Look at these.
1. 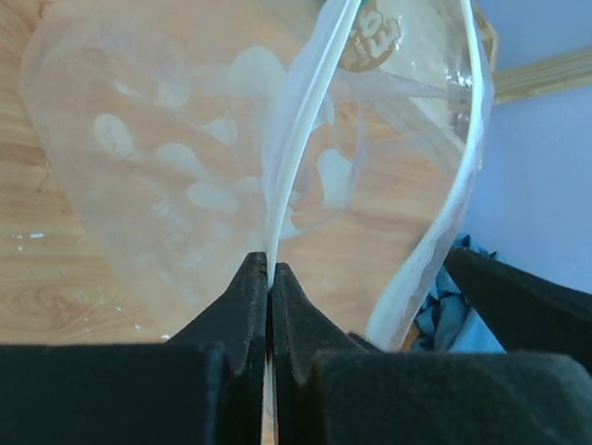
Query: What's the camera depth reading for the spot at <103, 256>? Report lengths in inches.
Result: 13.4in
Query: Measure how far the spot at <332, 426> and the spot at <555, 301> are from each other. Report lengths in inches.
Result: 6.6in
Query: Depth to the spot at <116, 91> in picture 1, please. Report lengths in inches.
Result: 13.5in
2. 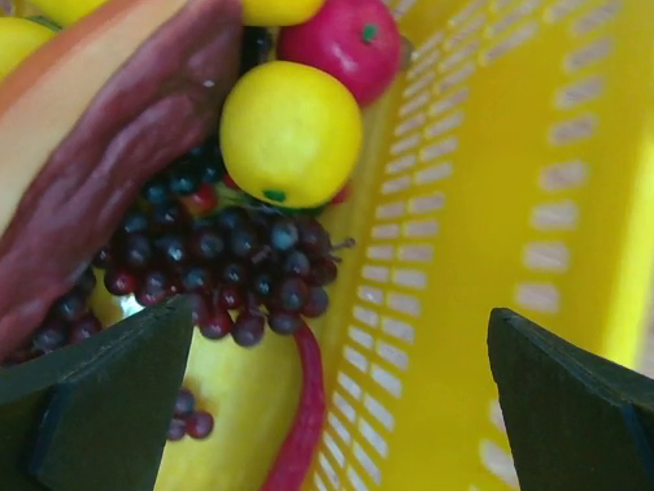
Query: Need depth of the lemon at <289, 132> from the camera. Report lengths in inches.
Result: 10.4in
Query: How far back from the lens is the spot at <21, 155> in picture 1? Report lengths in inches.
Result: 12.0in
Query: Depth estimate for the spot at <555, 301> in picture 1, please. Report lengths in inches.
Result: 6.8in
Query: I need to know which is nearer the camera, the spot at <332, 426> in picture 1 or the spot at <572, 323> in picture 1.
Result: the spot at <332, 426> in picture 1
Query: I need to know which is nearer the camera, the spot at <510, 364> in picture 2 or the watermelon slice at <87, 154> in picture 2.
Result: the spot at <510, 364> in picture 2
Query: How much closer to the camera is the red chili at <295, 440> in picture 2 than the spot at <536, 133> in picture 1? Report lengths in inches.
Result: 14.4in
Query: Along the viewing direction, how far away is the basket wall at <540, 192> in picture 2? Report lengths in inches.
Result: 7.7in
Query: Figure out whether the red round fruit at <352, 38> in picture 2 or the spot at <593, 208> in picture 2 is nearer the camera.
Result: the spot at <593, 208> in picture 2
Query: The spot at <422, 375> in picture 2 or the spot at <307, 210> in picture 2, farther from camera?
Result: the spot at <307, 210> in picture 2
